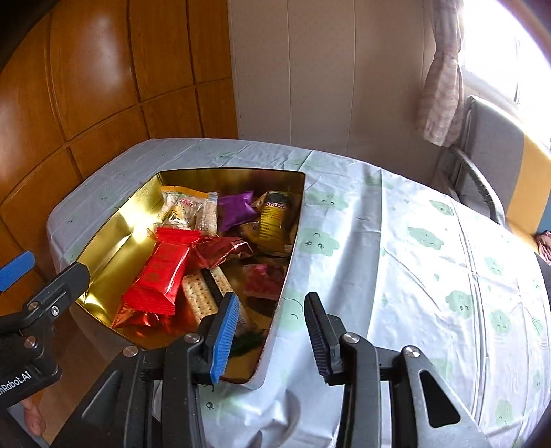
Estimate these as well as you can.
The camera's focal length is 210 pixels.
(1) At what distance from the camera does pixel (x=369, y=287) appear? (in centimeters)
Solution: About 21.6 centimeters
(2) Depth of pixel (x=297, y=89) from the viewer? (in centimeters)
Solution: About 105.6 centimeters
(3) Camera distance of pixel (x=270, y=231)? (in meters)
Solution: About 0.246 meters
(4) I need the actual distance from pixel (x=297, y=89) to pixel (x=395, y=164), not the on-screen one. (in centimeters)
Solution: About 76.7 centimeters
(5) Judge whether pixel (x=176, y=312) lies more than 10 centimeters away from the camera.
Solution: Yep
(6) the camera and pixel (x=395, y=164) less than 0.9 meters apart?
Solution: Nope
